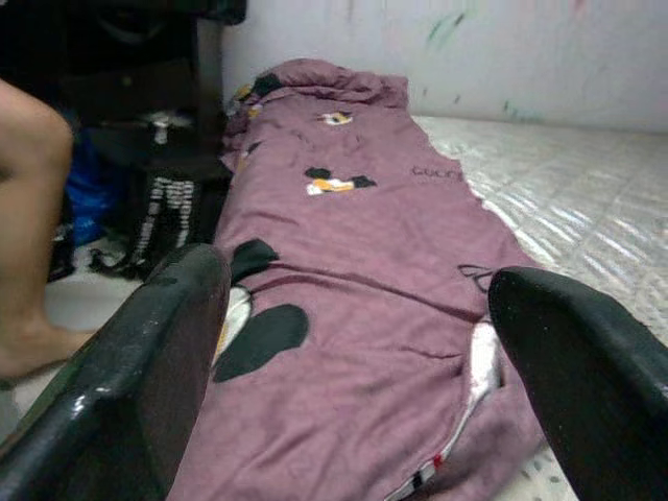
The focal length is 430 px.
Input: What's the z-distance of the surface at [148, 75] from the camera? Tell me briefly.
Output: 39.5 in from the camera.
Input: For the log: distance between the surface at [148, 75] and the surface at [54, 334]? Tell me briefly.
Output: Straight line: 24.2 in.
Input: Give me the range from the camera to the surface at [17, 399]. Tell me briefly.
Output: Approximately 32.5 in.
